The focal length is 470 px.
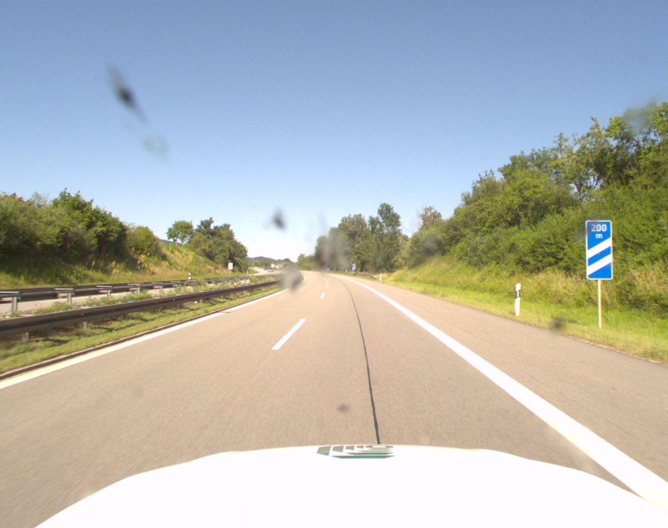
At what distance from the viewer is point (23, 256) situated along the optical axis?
37.1m

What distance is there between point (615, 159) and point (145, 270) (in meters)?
49.6

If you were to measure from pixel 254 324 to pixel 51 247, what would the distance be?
3497 centimetres

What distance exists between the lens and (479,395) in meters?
5.58

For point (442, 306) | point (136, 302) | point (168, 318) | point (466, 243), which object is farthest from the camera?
point (466, 243)

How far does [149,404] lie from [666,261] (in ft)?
50.6

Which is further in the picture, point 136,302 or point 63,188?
point 63,188

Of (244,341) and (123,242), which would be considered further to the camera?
(123,242)

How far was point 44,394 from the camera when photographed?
20.5 ft

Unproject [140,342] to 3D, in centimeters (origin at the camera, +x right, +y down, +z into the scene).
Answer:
(-440, 178, 1082)

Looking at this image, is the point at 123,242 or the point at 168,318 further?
the point at 123,242

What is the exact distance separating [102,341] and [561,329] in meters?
10.4

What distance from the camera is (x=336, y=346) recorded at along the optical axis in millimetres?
9474

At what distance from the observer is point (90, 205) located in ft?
159

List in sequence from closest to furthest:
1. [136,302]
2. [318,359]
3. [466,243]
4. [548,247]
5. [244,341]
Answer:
[318,359]
[244,341]
[136,302]
[548,247]
[466,243]

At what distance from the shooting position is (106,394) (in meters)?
6.12

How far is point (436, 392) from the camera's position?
5678 mm

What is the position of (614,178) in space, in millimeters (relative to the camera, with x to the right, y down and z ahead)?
(16373, -4874, 26692)

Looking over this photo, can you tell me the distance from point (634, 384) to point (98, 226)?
1981 inches

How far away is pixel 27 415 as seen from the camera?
531 cm

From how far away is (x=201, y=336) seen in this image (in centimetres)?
1163

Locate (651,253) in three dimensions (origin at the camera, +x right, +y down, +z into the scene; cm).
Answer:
(1039, -35, 1493)

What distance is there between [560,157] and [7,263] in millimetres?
38564
